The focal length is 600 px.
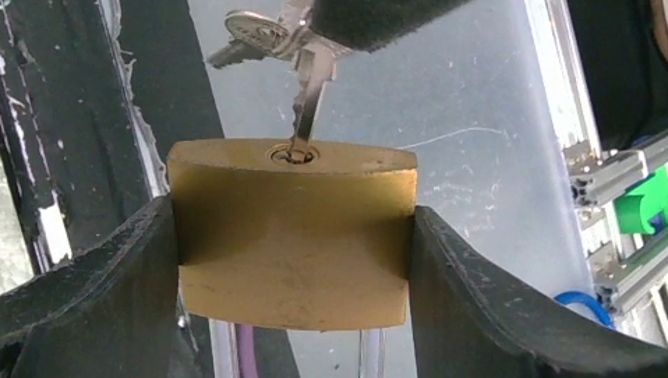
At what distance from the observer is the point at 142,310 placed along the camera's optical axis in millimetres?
104

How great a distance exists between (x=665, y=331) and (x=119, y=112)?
2722 millimetres

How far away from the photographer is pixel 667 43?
0.850 m

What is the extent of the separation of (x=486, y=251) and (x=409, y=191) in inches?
16.83

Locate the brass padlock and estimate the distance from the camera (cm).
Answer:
[293,233], 13.5 cm

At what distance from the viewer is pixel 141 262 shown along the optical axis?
10.3 centimetres

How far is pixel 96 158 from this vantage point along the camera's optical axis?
336 mm

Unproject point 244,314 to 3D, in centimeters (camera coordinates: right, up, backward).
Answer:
(-2.2, -3.0, -14.9)

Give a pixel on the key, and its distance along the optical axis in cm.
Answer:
(307, 106), 13.4 cm

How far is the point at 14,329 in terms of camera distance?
0.238 ft

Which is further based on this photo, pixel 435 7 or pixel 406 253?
pixel 406 253

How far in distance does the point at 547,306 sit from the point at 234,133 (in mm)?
321

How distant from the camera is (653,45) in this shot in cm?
89.0

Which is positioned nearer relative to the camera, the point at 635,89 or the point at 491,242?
the point at 491,242

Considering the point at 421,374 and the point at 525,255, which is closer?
the point at 421,374

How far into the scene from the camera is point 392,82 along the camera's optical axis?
0.483 m

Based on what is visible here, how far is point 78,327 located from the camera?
7.8cm

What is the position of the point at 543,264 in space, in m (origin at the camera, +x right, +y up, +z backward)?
(0.206, -0.073, -0.600)

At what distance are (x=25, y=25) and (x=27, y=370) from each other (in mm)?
305
